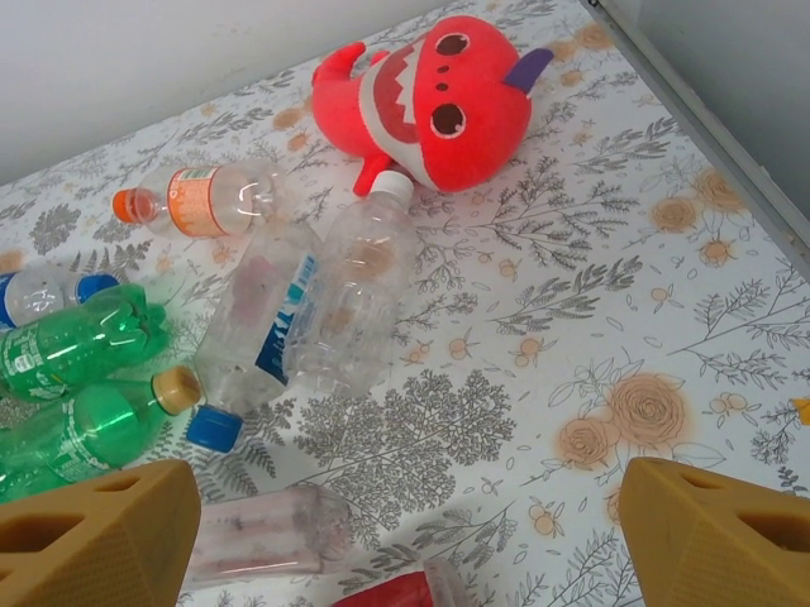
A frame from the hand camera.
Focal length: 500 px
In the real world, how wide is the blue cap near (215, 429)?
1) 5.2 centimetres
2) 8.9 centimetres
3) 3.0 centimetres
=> 3) 3.0 centimetres
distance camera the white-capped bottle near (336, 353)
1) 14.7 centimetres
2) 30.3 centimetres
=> 2) 30.3 centimetres
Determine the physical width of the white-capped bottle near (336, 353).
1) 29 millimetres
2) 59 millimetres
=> 2) 59 millimetres
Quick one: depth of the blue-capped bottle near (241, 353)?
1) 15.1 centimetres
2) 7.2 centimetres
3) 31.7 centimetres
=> 3) 31.7 centimetres
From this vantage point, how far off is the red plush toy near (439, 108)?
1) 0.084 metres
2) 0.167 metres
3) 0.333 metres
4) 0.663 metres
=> 3) 0.333 metres
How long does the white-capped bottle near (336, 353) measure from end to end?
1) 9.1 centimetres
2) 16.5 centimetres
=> 2) 16.5 centimetres
